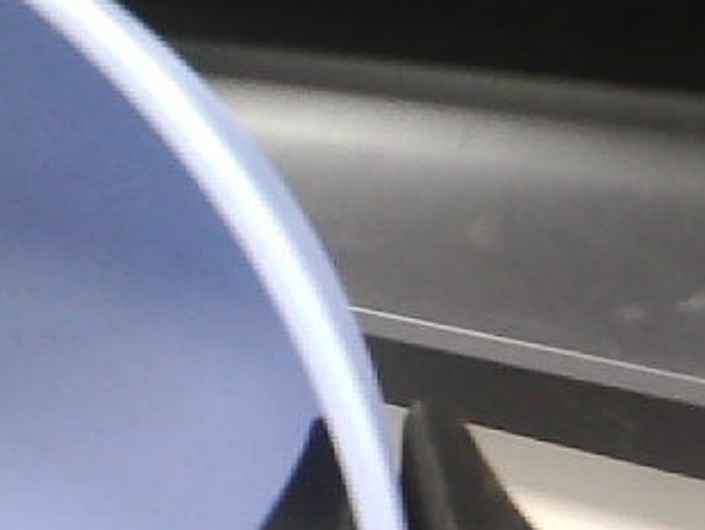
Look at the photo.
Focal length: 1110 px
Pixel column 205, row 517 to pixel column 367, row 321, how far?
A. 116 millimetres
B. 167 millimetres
B
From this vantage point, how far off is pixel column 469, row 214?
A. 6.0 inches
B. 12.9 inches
B
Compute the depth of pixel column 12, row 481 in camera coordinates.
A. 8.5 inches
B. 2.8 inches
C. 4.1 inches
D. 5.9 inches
D
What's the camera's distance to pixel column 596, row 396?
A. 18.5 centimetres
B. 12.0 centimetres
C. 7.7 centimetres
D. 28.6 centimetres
D
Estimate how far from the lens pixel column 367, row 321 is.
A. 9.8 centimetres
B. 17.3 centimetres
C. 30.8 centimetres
C
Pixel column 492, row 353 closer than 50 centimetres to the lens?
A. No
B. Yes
B
